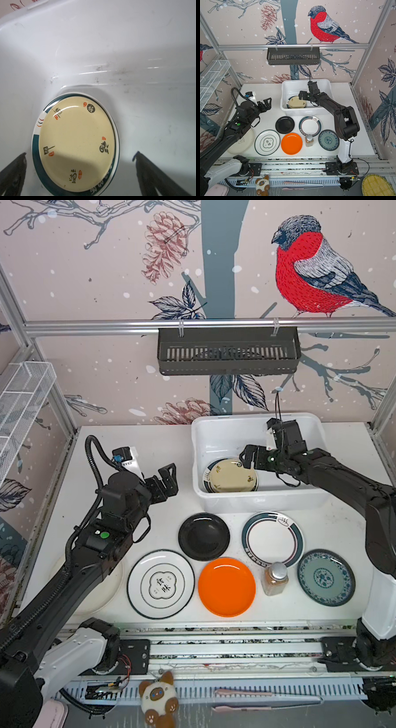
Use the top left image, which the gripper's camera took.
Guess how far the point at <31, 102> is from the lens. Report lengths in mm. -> I'd say 226 millimetres.
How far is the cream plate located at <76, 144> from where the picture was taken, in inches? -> Looks like 8.2 inches.
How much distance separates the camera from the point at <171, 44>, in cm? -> 17.4 centimetres, roughly.
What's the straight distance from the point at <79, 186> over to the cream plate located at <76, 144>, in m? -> ~0.062 metres
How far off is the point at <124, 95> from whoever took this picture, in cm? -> 22.4 centimetres from the camera.
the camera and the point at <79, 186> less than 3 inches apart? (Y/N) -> N
